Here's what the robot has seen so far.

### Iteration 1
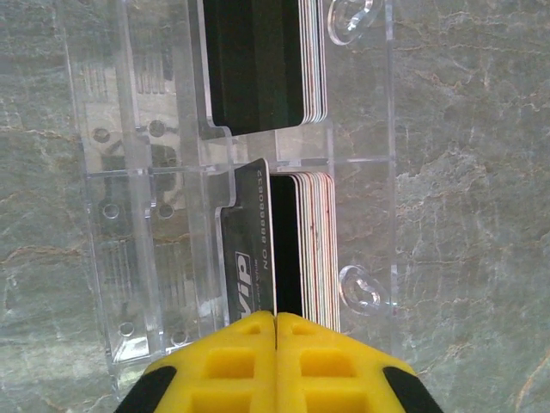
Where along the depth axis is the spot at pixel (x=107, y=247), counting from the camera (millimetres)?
167 mm

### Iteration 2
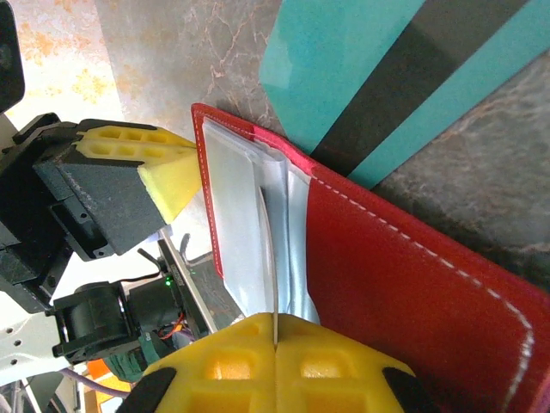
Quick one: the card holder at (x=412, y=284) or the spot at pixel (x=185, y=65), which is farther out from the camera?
The spot at pixel (x=185, y=65)
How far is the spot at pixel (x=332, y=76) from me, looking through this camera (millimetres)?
79 mm

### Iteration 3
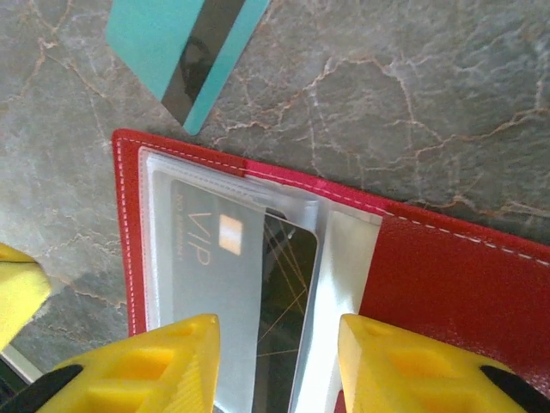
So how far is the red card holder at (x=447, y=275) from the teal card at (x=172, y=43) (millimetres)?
104 mm
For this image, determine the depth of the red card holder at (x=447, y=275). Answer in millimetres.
79 mm
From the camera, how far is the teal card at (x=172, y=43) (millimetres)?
106 mm
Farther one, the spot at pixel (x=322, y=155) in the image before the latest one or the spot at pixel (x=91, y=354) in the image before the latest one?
The spot at pixel (x=91, y=354) in the image before the latest one
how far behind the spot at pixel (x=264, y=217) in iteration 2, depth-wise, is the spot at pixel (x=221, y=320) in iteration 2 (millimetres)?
177 mm
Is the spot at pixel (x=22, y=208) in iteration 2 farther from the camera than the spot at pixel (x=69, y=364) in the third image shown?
Yes
